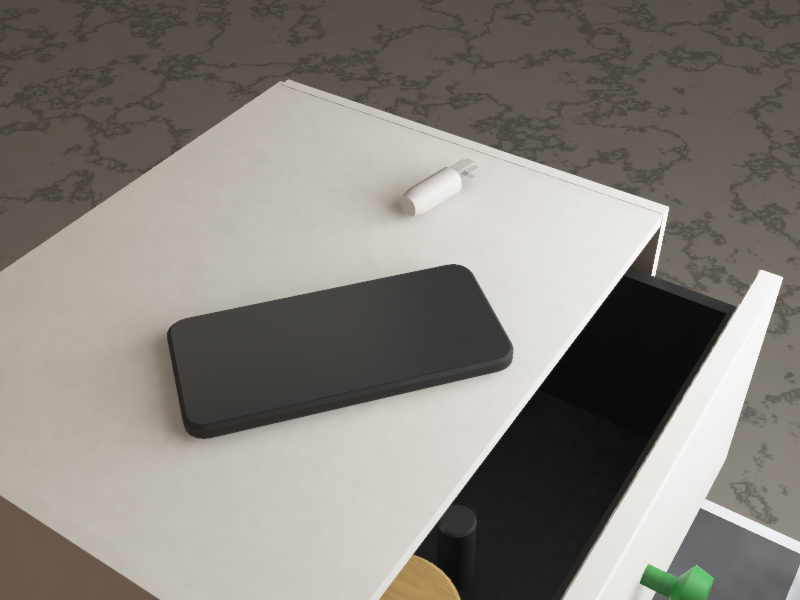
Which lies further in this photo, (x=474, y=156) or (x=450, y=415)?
(x=474, y=156)

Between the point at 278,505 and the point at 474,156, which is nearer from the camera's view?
the point at 278,505

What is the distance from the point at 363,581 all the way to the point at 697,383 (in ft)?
0.593

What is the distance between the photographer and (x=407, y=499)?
1.283ft

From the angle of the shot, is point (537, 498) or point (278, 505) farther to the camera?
point (537, 498)

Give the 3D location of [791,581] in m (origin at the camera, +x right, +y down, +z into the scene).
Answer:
(0.238, 0.171, 0.611)

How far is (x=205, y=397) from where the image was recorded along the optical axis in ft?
1.383

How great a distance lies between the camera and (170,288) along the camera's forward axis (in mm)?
487

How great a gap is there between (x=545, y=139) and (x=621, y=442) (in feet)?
3.880

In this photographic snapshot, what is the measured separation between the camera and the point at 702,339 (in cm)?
54.2

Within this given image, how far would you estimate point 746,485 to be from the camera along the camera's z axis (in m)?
1.169

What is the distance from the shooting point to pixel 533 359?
448 millimetres

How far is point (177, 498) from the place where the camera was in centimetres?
39.3

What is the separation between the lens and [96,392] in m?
0.436

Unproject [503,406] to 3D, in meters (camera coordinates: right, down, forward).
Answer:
(0.044, 0.045, 0.427)

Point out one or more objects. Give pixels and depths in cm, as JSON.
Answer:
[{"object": "cylinder", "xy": [457, 544], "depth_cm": 50.5}, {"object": "phone", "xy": [333, 349], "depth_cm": 44.2}]

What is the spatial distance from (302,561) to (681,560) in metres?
0.370

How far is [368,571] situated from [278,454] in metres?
0.067
